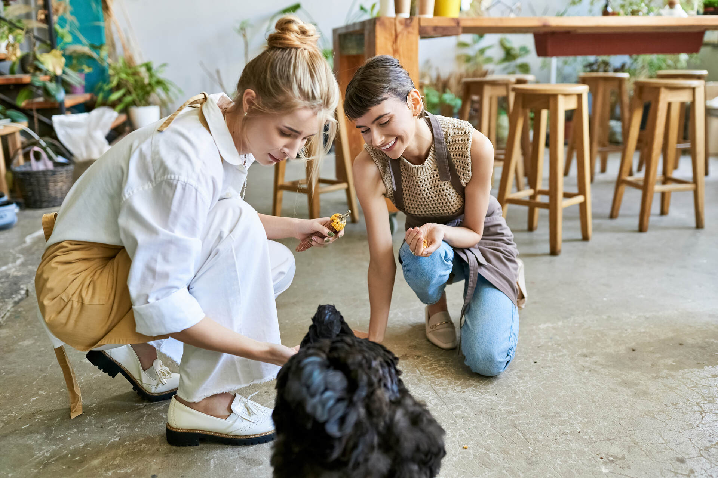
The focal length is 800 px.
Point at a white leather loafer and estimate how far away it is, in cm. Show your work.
Pixel: (218, 428)
Edges: (166, 427), (273, 423)
Size in the image = sqrt((273 - 166)^2 + (427 - 423)^2) = 107 px
True size ≈ 25.7 cm
Depth = focal length * true size / size in the image = 800 * 25.7 / 107 = 192.1 cm
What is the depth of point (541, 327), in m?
2.53
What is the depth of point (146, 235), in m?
1.67
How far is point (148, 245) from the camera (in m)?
1.66
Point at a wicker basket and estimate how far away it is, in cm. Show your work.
Pixel: (42, 181)
Edges: (10, 167), (67, 193)
Size in the image = sqrt((67 - 10)^2 + (193 - 167)^2) = 63 px
True size ≈ 32.1 cm
Depth = focal length * true size / size in the image = 800 * 32.1 / 63 = 407.6 cm
